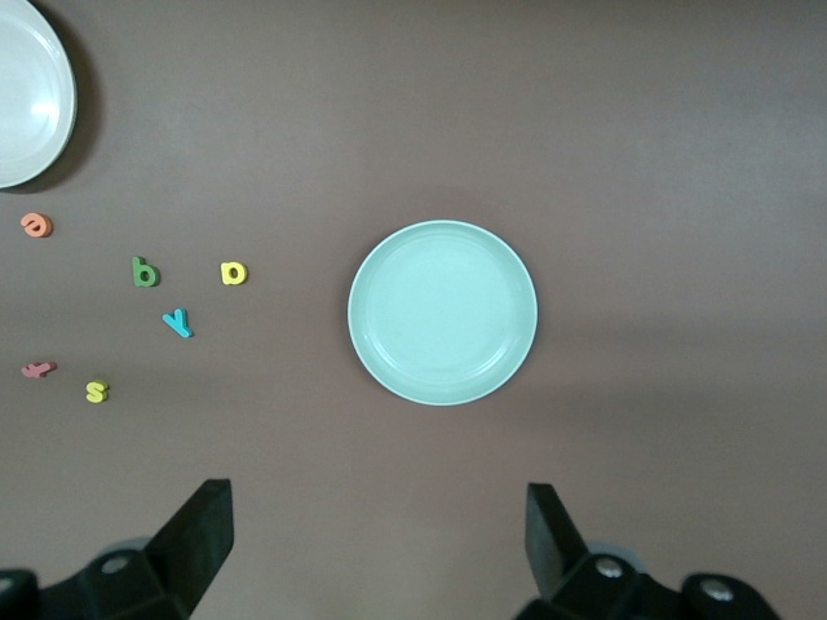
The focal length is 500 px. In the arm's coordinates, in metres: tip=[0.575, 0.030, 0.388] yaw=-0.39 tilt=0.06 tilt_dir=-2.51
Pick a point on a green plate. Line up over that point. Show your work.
Green plate: at (443, 300)
Going straight down, the gripper lands at: (413, 308)
Offset right in the picture ≈ 0.033 m
Offset up in the picture ≈ 0.009 m
Picture right, in the arm's axes = (cos(yaw), sin(yaw)) = (cos(-0.39), sin(-0.39)) = (0.925, -0.380)
Picture up, in the arm's axes = (-sin(yaw), cos(yaw)) = (0.380, 0.925)
Move = offset right × picture right + offset up × picture up = 0.033 × (0.925, -0.380) + 0.009 × (0.380, 0.925) = (0.034, -0.004) m
New position = tip + move = (0.575, 0.030) + (0.034, -0.004) = (0.609, 0.026) m
Distance to move = √(0.034² + (-0.004)²) = 0.034 m
Lined up before moving (within 0.02 m)? 0.034 ≥ 0.02, so no
